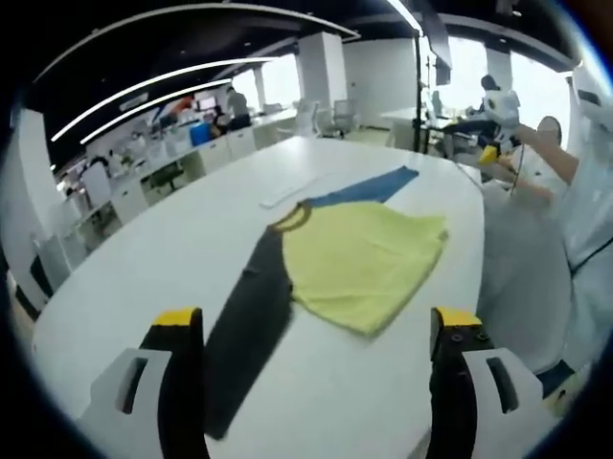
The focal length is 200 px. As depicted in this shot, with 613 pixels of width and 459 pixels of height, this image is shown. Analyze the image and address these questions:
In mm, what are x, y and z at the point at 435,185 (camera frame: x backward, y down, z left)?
(-607, -135, -415)

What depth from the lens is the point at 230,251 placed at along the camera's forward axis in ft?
1.49

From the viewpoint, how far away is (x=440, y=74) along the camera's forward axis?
1186 mm

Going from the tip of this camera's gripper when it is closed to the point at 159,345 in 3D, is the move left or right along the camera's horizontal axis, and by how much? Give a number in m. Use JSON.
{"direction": "left", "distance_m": 0.064}

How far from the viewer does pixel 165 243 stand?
502 mm

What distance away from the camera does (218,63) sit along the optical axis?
3.64m

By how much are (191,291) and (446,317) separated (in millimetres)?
438

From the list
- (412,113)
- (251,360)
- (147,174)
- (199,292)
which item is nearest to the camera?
(251,360)

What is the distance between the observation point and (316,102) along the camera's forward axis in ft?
7.49

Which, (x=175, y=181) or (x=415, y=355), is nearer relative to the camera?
(x=415, y=355)

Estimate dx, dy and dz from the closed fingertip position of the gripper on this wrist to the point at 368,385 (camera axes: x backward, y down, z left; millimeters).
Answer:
(-76, 163, -73)

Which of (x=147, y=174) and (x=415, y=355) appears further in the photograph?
(x=147, y=174)

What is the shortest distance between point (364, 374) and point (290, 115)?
362.5 centimetres

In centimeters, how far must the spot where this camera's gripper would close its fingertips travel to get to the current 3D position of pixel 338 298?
21.3

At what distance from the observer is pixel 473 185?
59.1cm

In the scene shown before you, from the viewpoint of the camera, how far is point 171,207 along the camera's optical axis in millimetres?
705

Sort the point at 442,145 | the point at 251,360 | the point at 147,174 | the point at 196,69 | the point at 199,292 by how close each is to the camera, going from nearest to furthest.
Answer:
the point at 251,360, the point at 199,292, the point at 147,174, the point at 442,145, the point at 196,69

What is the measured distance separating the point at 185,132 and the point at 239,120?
2.605 ft

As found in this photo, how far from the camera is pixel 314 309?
30.9 cm

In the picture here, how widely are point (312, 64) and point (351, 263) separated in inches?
184.57

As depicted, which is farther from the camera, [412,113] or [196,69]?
[196,69]

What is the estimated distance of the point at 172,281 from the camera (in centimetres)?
37.8

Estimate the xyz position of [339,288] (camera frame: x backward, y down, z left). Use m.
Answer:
(-0.339, 0.109, -0.042)

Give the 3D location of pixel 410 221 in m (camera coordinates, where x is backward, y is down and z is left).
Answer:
(-0.453, -0.009, -0.229)

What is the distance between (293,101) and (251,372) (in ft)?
20.14

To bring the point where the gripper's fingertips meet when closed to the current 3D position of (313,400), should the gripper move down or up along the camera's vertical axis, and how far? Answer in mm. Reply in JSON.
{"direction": "down", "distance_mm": 178}

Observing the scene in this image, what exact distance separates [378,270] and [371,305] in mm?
80
